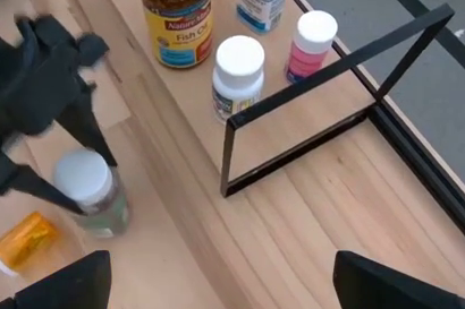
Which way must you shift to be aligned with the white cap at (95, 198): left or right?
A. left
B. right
A

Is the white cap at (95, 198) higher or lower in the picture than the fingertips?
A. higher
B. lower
A

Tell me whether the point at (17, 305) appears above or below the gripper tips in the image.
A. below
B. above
A

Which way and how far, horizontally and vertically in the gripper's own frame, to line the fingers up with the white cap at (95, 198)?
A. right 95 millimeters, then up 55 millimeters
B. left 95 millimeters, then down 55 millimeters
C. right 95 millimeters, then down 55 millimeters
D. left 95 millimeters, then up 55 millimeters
B

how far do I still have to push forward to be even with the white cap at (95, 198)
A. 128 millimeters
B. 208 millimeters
B

